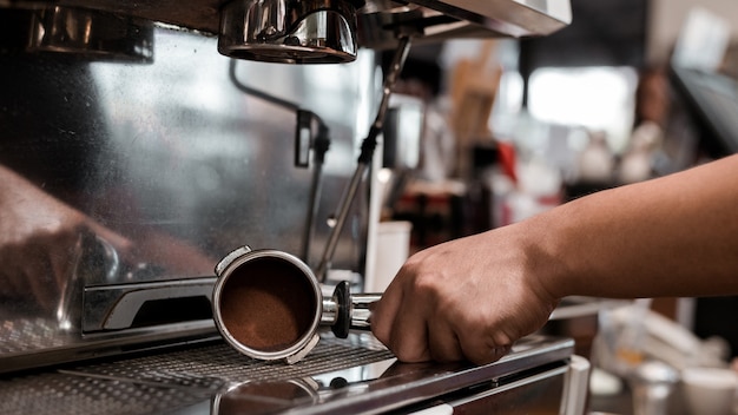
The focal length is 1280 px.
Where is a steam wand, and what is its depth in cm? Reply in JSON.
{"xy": [364, 155], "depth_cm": 98.3}
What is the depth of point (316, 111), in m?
1.006
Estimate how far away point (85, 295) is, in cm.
83.7
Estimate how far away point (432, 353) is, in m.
0.830
